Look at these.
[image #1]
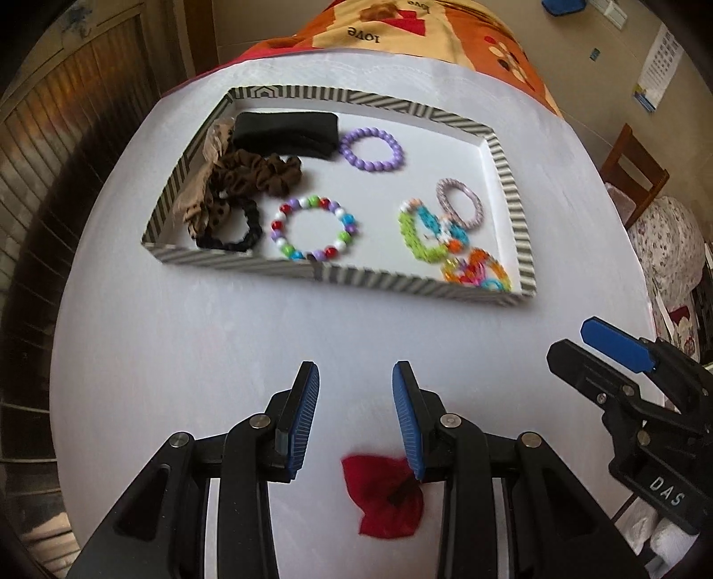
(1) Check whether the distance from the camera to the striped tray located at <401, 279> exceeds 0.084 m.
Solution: Yes
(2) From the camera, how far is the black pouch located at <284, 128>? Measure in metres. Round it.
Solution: 0.23
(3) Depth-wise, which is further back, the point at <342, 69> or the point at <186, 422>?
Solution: point at <342, 69>
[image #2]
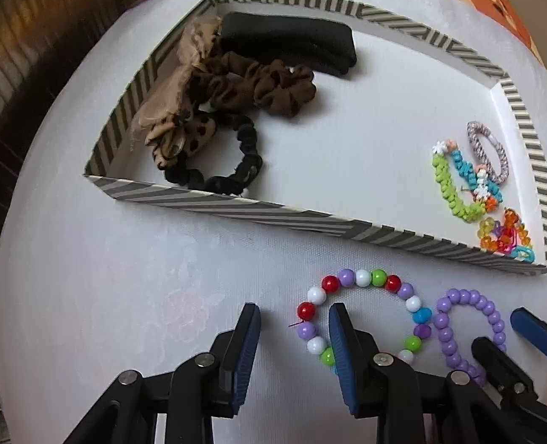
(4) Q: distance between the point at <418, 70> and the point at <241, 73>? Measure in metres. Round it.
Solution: 0.17
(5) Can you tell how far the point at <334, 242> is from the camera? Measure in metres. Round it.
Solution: 0.14
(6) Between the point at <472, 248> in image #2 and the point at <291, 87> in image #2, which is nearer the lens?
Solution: point at <472, 248> in image #2
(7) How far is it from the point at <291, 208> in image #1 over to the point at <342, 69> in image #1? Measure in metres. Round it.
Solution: 0.25
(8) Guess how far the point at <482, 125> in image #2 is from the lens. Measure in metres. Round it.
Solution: 0.17
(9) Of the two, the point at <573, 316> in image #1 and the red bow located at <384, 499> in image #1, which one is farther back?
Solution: point at <573, 316> in image #1
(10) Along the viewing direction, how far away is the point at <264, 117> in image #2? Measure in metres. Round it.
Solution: 0.17
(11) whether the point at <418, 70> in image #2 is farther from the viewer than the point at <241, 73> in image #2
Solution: Yes
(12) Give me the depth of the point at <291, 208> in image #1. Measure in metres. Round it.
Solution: 0.23
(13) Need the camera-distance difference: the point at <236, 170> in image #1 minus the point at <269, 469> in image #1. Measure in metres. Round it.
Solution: 0.16
